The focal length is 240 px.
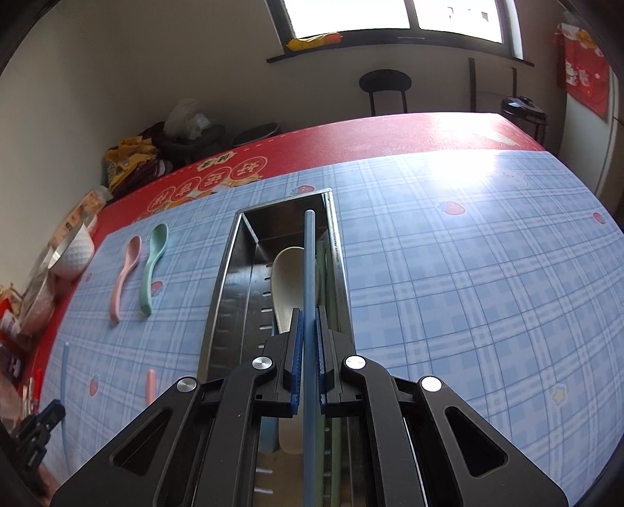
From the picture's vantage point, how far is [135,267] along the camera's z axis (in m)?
0.297

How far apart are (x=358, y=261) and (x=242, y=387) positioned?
158 mm

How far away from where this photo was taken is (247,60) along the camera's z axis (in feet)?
2.709

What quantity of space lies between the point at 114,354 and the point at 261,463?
0.712 ft

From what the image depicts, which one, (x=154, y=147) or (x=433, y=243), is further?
(x=154, y=147)

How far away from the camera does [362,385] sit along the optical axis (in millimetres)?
69

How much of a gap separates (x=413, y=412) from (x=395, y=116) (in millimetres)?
531

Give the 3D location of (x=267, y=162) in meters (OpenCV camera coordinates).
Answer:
(-0.071, -0.170, 0.395)

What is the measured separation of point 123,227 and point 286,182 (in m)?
0.390

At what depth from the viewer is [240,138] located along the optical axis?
101.8cm

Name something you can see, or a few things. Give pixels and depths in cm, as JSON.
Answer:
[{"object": "beige spoon", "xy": [289, 281], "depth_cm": 17.8}, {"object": "black stool", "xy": [385, 84], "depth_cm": 84.2}, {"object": "pink spoon", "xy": [127, 273], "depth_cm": 27.2}, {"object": "steel tray", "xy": [222, 285], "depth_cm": 17.3}]

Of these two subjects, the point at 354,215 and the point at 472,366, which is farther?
the point at 354,215

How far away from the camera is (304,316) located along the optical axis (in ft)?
0.379

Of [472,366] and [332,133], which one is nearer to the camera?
[472,366]

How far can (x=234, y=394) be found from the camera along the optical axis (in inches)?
2.49

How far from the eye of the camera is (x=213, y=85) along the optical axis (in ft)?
2.965

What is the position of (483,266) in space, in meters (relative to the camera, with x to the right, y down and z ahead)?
(0.149, 0.007, 0.165)

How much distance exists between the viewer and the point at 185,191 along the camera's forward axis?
16.53 inches
